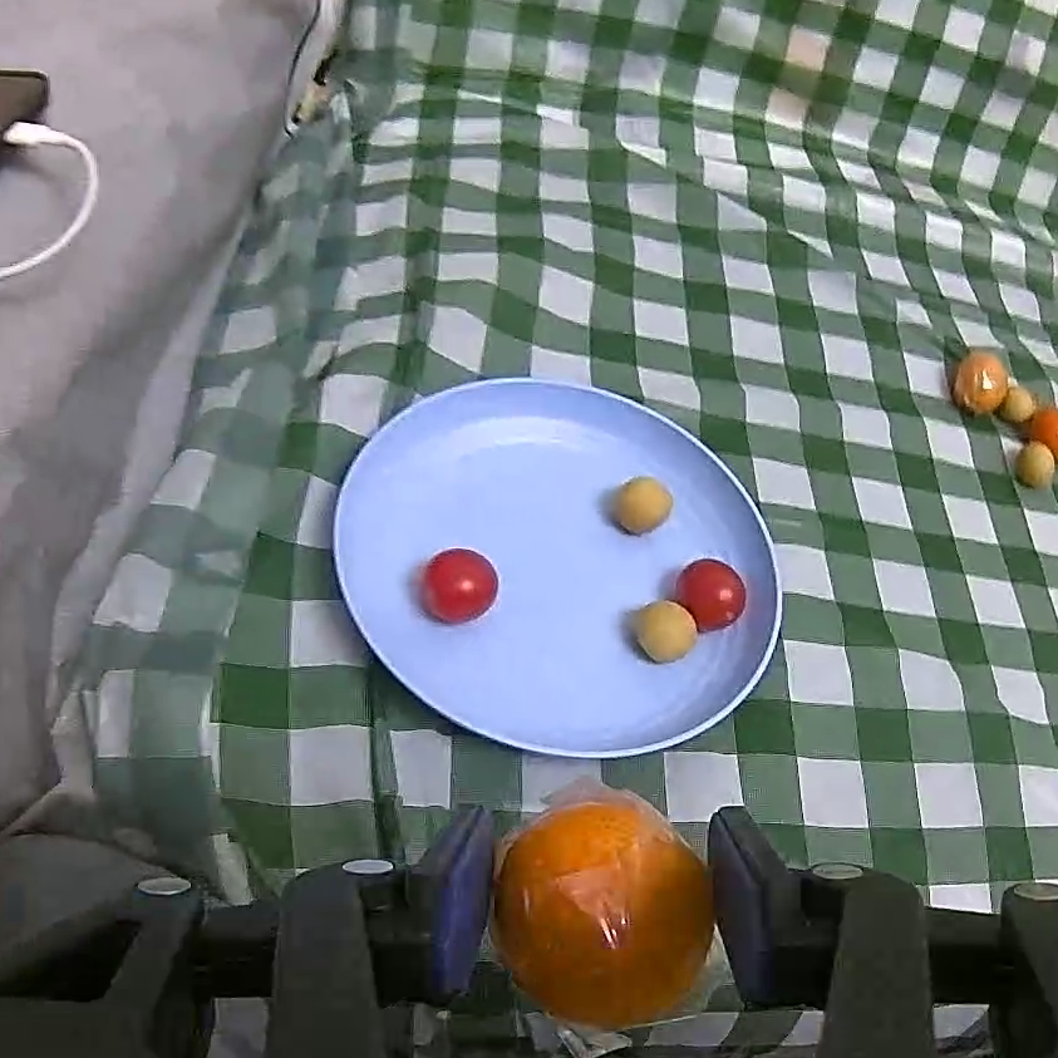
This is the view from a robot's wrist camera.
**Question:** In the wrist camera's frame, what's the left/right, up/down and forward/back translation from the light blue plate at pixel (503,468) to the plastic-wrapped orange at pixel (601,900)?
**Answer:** 4.9 cm right, 10.4 cm down, 31.6 cm back.

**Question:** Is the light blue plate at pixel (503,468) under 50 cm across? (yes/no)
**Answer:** Yes.

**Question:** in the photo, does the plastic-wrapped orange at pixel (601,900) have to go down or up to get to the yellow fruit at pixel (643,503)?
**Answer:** Up.

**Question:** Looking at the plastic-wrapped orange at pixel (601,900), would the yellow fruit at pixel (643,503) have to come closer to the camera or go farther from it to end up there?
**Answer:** Closer.

